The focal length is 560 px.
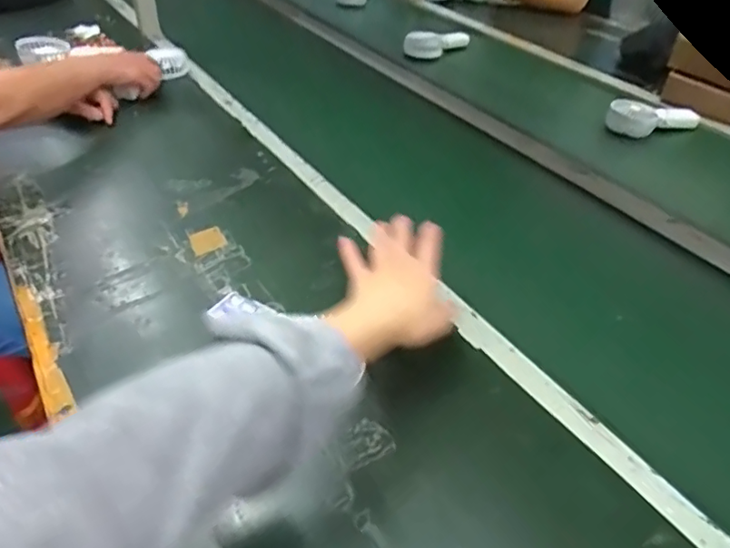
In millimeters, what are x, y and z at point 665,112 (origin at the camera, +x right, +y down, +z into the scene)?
(561, -301, 1043)

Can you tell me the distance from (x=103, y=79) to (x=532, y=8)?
1.246m

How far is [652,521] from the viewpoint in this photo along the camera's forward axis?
46.6cm

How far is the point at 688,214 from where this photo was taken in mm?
1150

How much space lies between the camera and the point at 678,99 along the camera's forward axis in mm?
1115

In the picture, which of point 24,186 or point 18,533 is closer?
point 18,533

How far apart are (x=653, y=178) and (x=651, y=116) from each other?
16.6 cm

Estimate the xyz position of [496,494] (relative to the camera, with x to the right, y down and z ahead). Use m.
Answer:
(0.115, 0.193, 0.488)

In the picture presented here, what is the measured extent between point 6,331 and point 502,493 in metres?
0.796

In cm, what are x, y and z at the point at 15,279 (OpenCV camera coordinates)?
(-42.3, 0.7, 67.7)

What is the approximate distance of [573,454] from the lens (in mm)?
507

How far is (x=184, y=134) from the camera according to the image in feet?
3.010

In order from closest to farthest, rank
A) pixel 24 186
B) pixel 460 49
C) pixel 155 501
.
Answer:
pixel 155 501 → pixel 24 186 → pixel 460 49

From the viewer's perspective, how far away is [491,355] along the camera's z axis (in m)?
0.587

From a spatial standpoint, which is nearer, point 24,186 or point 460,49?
point 24,186

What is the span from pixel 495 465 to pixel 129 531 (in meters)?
0.352

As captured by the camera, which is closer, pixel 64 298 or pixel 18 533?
pixel 18 533

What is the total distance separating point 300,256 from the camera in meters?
0.707

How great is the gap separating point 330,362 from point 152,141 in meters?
0.705

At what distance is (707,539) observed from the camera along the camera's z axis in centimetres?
46.2

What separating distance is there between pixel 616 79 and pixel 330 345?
3.817 ft

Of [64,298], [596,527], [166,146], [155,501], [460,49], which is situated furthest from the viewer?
[460,49]

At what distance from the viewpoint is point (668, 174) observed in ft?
3.694
